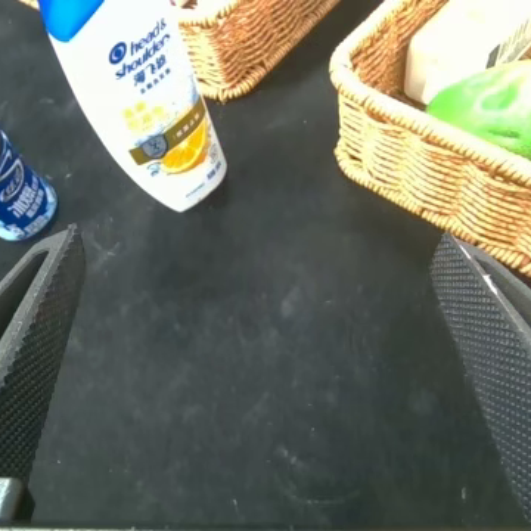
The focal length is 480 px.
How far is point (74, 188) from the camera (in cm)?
33.6
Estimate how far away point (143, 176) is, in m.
0.270
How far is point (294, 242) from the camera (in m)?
0.273
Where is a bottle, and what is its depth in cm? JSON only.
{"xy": [115, 36], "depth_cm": 20.2}
